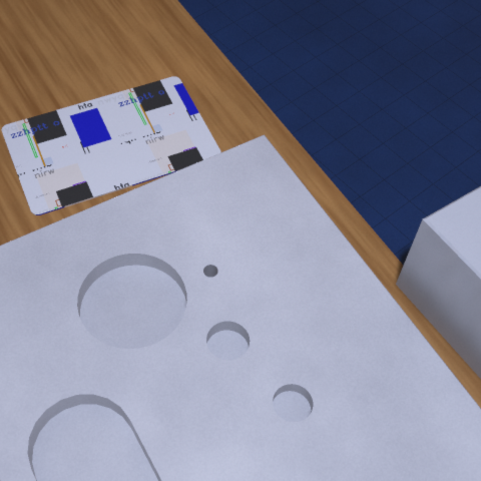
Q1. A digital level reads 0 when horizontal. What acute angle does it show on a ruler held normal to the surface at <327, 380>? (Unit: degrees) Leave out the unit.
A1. 90

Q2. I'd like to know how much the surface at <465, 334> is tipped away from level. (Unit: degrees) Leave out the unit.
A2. 90

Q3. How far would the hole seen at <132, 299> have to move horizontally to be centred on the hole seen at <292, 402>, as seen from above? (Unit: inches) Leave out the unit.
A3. 3

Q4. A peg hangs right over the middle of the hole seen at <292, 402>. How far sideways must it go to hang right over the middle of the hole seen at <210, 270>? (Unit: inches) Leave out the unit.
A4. 2

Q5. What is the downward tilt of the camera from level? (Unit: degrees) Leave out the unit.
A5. 56

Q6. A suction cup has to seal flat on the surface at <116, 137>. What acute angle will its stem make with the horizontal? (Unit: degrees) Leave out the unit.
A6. 90

